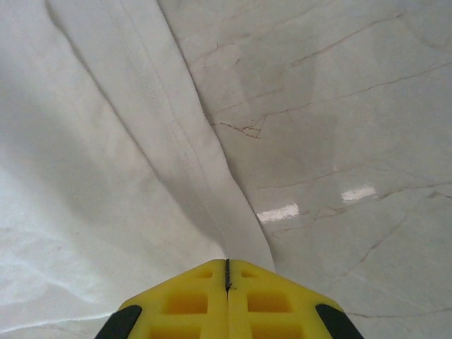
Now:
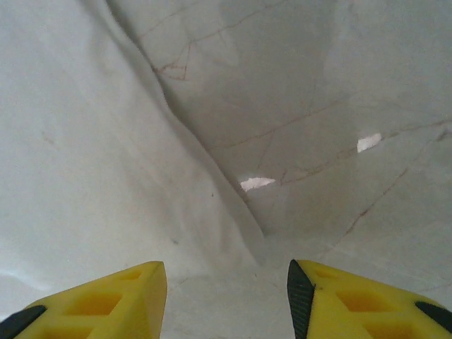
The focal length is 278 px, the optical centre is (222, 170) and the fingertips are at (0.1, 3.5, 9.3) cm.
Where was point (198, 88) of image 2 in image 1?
[265, 145]
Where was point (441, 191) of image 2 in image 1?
[432, 234]
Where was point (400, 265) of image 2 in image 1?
[400, 291]
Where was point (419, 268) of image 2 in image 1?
[415, 295]
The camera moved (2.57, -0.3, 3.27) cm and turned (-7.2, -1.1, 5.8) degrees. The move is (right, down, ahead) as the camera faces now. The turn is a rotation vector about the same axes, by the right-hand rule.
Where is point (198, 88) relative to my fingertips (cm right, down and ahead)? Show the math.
Same point in image 1: (265, 145)
Lens distortion: small
With the camera's turn undone = (265, 145) rotated by (7.2, 1.1, -5.8) degrees = (267, 104)
Parallax in x = 267 - 198 = 69 px
Pixels from centre = 267 - 222 = 45 px
Depth = (focal length * move right - pixels from centre * move ahead) / parallax = (278 * 2.57 - 45 * 3.27) / 69 = (714.46 - 147.15) / 69 = 567.31 / 69 = 8.2 cm
Right of the camera = (x - centre x) * depth / focal length = (198 - 222) * 8.2 / 278 = -0.7 cm
Down from the camera = (y - centre y) * depth / focal length = (88 - 170) * 8.2 / 278 = -2.4 cm
Offset = (right, down, depth) - fingertips = (-0.7, -2.4, 8.2) - (0.1, 3.5, 9.3) = (-0.8, -5.9, -1.1) cm
Between the fingers? no
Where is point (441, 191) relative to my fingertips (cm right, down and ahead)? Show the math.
Same point in image 1: (432, 234)
Lens distortion: small, but there's too little parallax to triangulate reliably
Estimated depth ~ 8.6 cm
Right of the camera = (x - centre x) * depth / focal length = (441 - 222) * 8.6 / 278 = 6.8 cm
Down from the camera = (y - centre y) * depth / focal length = (191 - 170) * 8.6 / 278 = 0.6 cm
Offset = (right, down, depth) - fingertips = (6.8, 0.6, 8.6) - (0.1, 3.5, 9.3) = (6.7, -2.9, -0.7) cm
Between the fingers? no
